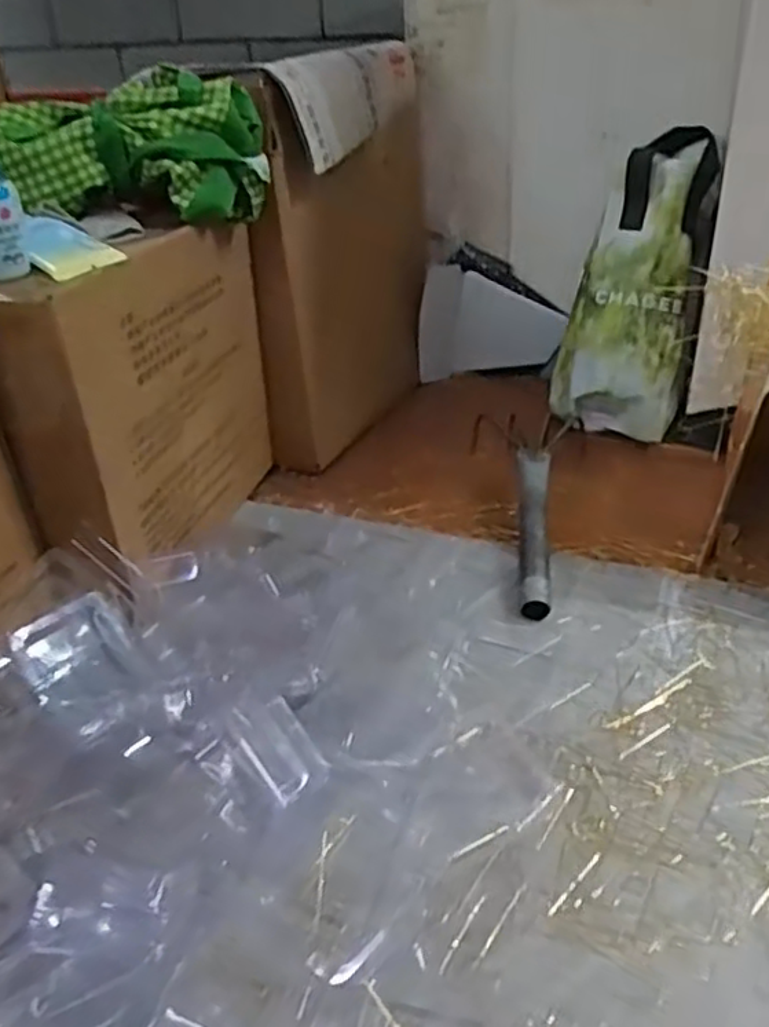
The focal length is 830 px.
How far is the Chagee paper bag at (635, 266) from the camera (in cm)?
86.6
